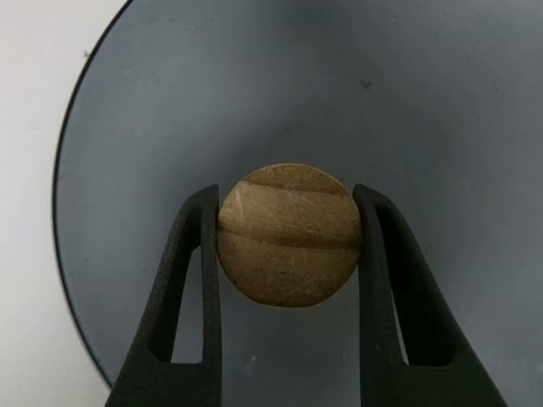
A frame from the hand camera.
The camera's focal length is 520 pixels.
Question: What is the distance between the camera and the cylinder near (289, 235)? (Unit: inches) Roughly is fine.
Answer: ~5 inches

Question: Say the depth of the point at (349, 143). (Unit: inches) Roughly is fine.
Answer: ~8 inches

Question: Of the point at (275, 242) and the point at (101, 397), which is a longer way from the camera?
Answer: the point at (101, 397)

